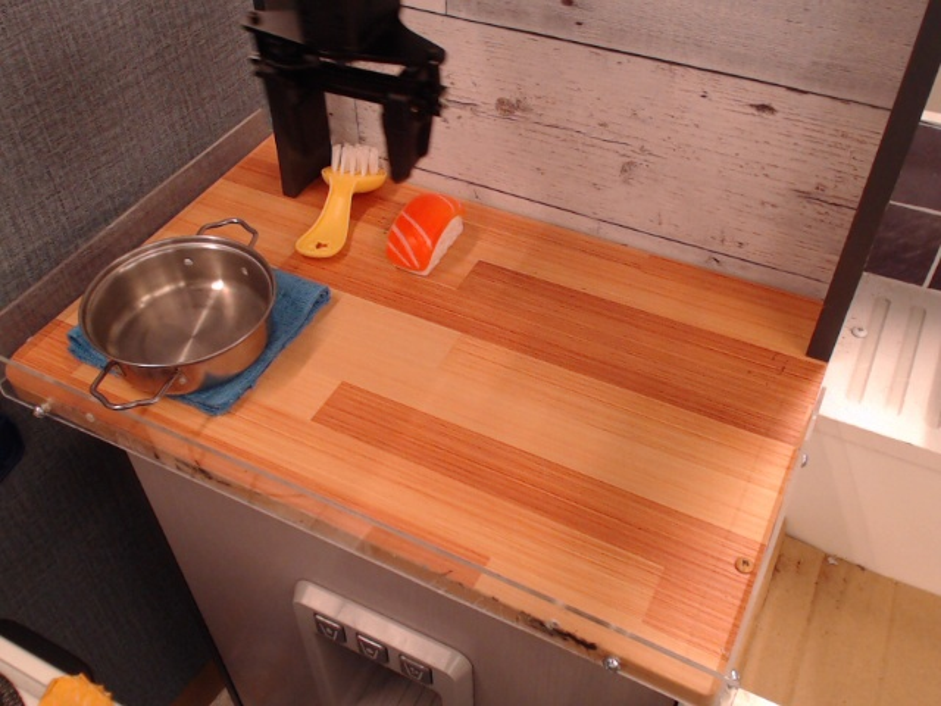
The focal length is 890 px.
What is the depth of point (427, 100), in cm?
40.7
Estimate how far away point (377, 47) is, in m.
0.400
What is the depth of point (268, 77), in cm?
42.4
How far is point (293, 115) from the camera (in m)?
0.439
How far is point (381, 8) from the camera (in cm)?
40.6
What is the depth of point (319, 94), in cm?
45.6
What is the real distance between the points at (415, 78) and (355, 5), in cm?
4.0
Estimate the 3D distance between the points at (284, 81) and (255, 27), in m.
0.027
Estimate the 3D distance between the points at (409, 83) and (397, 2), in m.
0.046
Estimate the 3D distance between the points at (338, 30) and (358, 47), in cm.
1.1
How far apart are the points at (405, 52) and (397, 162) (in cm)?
5.5
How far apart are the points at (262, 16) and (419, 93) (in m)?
0.086
